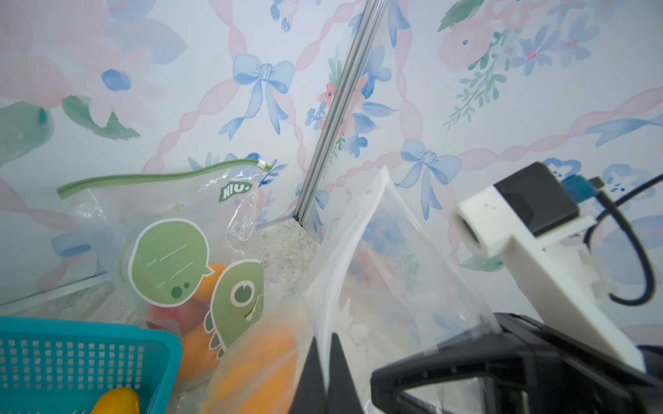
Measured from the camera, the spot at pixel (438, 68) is 50.9 cm away.
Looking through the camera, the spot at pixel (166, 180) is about 27.7 cm away.
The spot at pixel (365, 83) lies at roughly 61.6 cm from the camera.
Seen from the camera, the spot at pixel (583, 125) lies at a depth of 38.9 cm.
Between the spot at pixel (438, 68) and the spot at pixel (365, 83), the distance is 18.0 cm.
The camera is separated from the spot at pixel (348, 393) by 6.3 cm.
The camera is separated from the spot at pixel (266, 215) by 73.6 cm.
